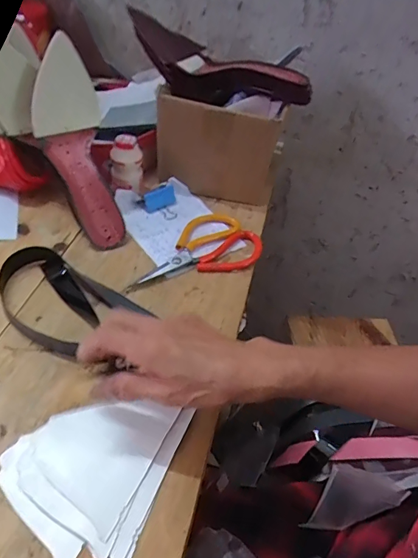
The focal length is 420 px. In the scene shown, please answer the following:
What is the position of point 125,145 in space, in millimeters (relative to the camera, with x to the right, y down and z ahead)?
(-122, -193, 608)

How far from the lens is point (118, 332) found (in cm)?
33.8

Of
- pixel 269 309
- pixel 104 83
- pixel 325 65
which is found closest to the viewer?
pixel 325 65

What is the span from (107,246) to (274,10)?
0.51m

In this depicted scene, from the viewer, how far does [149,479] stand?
1.169 ft

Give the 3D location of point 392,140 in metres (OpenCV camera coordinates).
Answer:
(0.351, -0.266, 0.802)

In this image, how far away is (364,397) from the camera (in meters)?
0.34

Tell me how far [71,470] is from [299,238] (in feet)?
2.41

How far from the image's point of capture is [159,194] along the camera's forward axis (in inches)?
24.78

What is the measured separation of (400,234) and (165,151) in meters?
0.55

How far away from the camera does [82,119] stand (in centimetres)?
58.2

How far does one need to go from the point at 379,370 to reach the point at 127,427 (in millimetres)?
223

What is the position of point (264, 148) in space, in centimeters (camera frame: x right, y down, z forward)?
(8.2, -19.3, 62.4)

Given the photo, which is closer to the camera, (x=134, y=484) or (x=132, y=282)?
(x=134, y=484)

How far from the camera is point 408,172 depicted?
2.610ft

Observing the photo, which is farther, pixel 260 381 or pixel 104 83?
pixel 104 83

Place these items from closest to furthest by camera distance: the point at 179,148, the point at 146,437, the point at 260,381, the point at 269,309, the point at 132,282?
1. the point at 260,381
2. the point at 146,437
3. the point at 132,282
4. the point at 179,148
5. the point at 269,309

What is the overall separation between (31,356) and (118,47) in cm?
63.6

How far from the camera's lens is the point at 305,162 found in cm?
84.6

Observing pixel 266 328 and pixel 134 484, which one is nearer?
pixel 134 484

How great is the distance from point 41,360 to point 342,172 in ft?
2.22

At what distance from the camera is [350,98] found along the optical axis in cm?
75.4

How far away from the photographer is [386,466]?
22.62 inches
